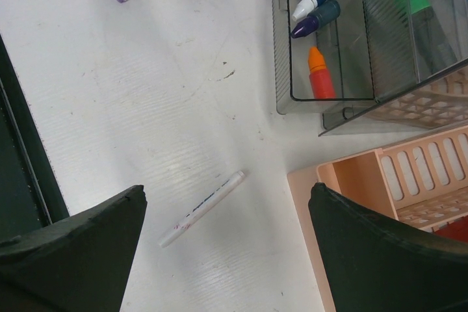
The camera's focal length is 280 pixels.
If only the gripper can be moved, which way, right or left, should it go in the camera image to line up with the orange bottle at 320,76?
right
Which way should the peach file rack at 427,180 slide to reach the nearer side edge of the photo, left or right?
right
